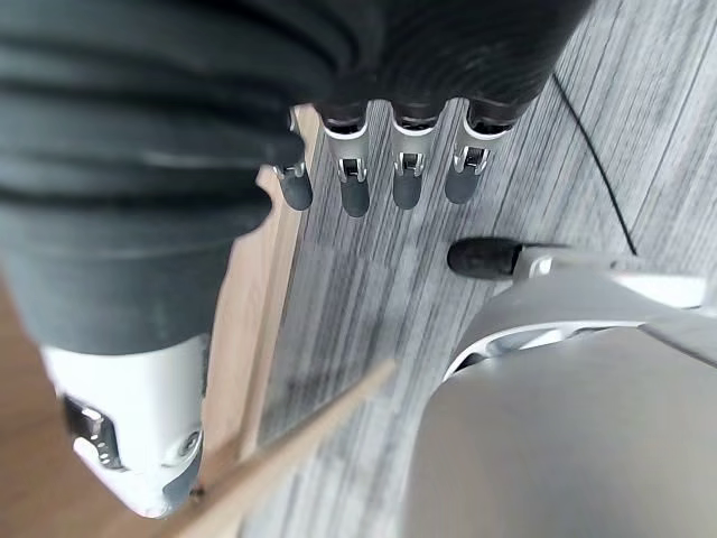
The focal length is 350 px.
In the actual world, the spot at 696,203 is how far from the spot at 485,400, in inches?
21.8
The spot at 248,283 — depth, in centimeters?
68.8
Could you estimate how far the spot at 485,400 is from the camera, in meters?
0.163
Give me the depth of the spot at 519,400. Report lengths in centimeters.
15.4
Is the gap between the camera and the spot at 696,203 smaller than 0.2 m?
No
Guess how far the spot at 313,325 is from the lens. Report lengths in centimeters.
72.1
